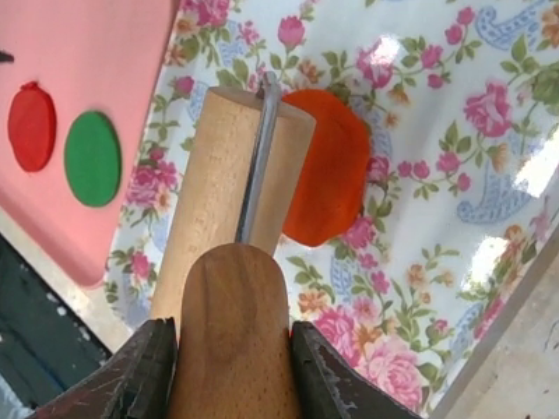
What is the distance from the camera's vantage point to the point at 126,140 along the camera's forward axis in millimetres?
379

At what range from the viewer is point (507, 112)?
23.2cm

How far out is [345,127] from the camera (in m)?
0.265

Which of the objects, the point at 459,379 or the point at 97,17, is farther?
the point at 97,17

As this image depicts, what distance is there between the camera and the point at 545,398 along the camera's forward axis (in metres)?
0.232

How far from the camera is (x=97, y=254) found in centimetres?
41.0

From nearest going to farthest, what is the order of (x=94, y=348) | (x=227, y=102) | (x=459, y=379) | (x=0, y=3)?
(x=227, y=102) → (x=459, y=379) → (x=94, y=348) → (x=0, y=3)

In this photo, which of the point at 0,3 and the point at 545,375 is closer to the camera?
the point at 545,375

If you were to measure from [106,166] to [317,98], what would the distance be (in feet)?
0.576

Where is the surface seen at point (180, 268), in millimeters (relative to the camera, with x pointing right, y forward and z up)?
(-35, 215, -21)

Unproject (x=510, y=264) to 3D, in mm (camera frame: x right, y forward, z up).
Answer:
(87, 231, -21)

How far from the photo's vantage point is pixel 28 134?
0.449m

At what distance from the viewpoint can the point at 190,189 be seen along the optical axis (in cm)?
21.0

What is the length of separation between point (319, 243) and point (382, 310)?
0.138 feet

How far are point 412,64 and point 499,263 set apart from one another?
0.087 metres

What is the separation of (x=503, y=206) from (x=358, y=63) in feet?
0.287

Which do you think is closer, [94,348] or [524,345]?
[524,345]

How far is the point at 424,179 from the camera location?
0.834 ft

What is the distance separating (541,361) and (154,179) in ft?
0.756

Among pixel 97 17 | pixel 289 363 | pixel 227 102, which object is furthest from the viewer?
pixel 97 17

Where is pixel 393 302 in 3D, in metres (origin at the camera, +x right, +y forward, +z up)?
(0.050, 0.267, -0.041)

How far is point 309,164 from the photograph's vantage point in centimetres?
27.8

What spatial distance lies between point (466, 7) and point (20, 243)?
0.390 metres
